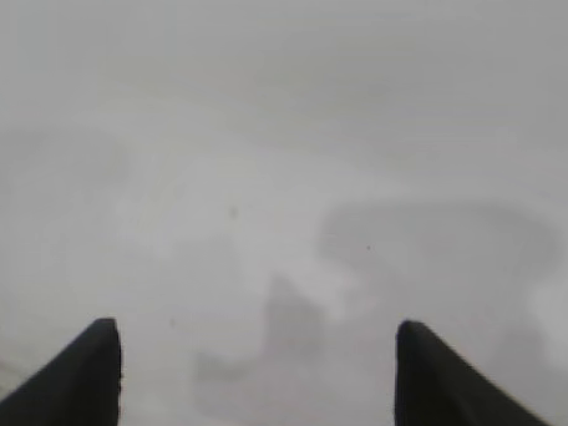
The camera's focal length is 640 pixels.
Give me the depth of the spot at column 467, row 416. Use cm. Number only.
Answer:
8.9
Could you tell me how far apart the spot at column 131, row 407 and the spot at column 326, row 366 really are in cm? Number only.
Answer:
9.1
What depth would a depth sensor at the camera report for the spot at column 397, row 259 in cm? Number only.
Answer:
27.4
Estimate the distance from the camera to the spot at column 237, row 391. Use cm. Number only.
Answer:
27.9
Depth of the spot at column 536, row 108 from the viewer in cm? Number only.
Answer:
27.4
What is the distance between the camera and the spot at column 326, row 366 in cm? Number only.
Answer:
27.2
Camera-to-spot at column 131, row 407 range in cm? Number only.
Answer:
28.8
